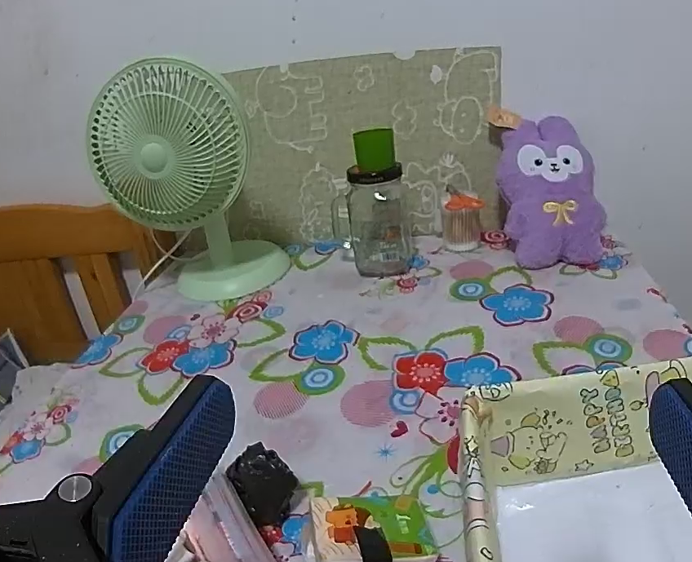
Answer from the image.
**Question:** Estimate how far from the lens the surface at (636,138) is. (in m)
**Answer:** 0.659 metres

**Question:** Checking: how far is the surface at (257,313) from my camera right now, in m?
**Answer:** 0.628 metres

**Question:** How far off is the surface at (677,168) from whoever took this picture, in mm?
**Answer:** 664 millimetres

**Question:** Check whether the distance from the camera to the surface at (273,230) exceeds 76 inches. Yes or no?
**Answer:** No

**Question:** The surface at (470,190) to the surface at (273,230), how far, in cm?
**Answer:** 32.5 centimetres

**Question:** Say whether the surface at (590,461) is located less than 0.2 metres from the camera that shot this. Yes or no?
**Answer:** No

